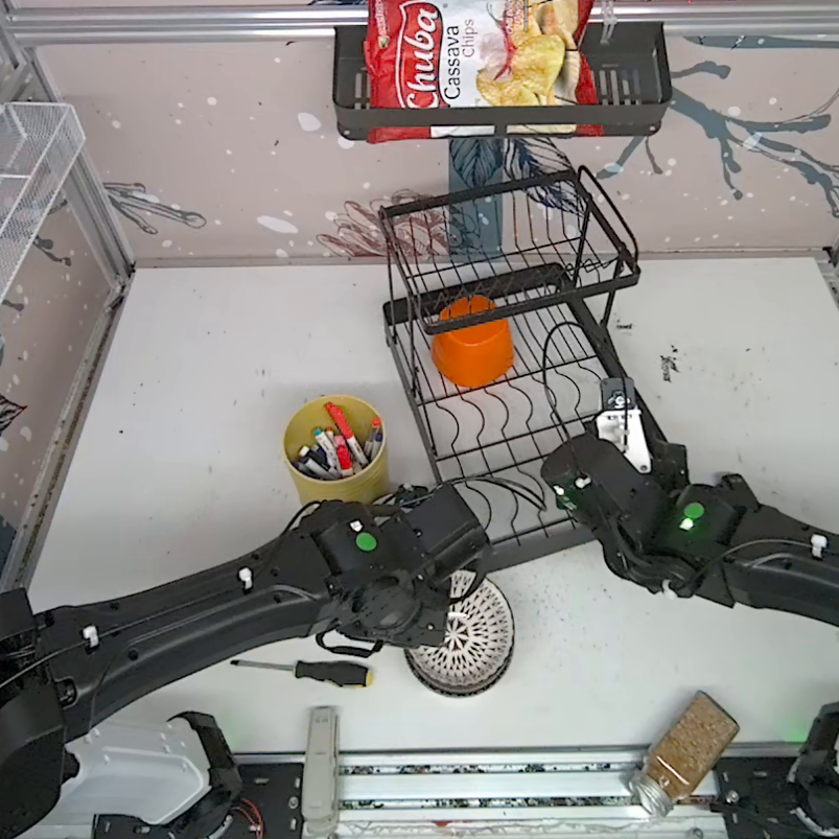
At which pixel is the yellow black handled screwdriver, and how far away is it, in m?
(343, 673), 0.816 m
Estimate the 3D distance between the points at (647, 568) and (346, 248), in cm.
81.1
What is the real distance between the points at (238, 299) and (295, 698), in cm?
60.8
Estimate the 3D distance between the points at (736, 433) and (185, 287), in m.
0.864
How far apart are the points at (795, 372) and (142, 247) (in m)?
1.035
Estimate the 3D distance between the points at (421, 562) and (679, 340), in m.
0.663
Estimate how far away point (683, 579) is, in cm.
56.6
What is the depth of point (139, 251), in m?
1.267
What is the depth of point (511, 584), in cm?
89.3
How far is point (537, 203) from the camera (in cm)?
121.1
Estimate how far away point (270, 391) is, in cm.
107.4
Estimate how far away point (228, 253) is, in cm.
127.1
